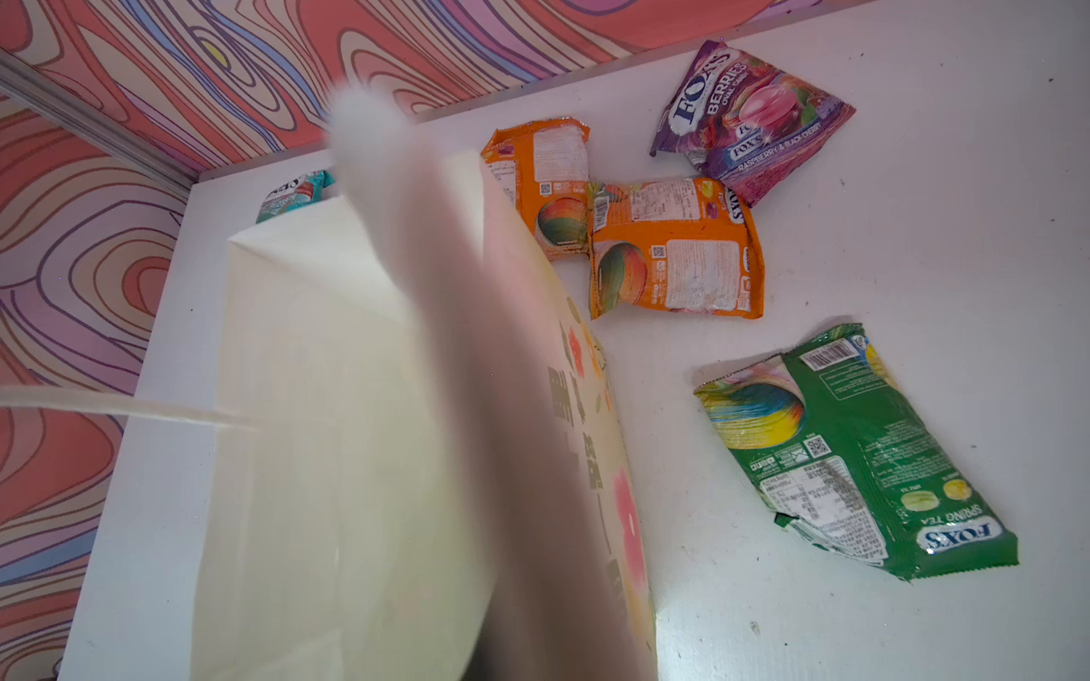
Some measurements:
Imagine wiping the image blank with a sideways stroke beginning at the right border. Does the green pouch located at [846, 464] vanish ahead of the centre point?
Yes
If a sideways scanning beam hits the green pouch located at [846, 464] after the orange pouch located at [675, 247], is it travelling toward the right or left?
Right
